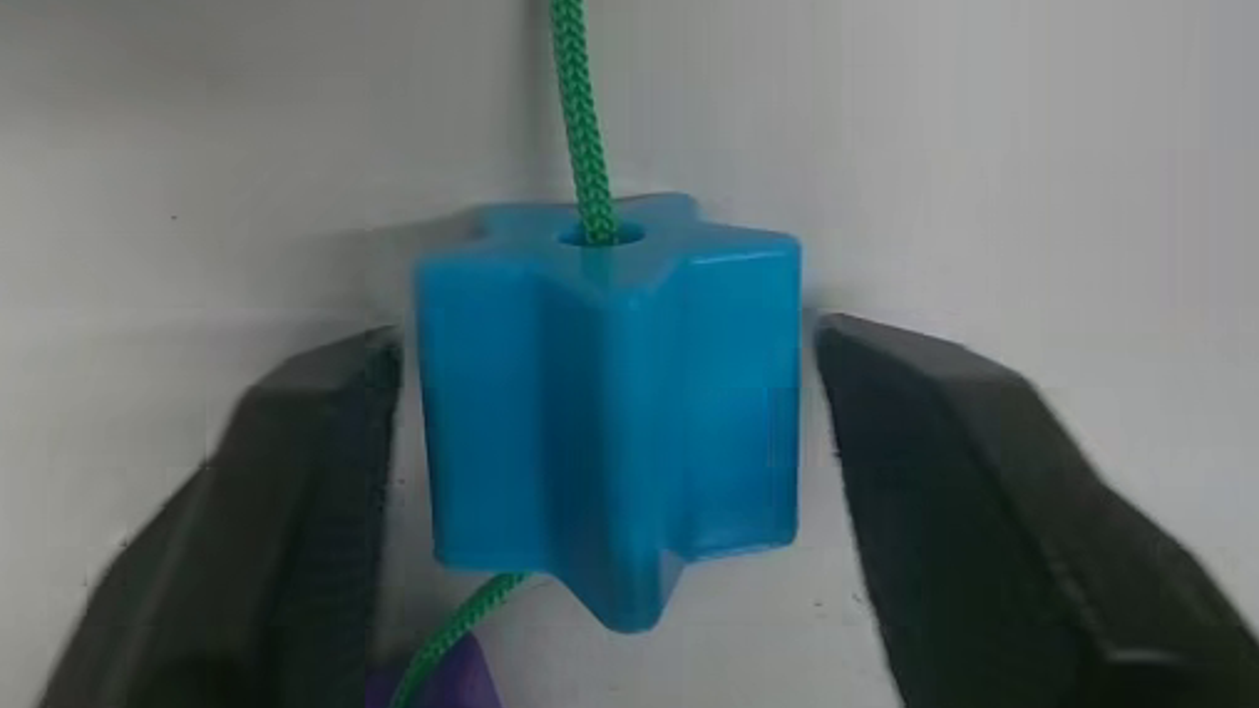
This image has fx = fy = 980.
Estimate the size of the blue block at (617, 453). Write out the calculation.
Real size ≈ 3.3 cm
Edges: (607, 250), (626, 629)
Size in pixels = √((626 - 607)² + (629 - 250)²) = 379 px
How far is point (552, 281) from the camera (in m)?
0.08
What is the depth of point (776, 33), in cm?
9.7
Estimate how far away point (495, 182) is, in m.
0.10
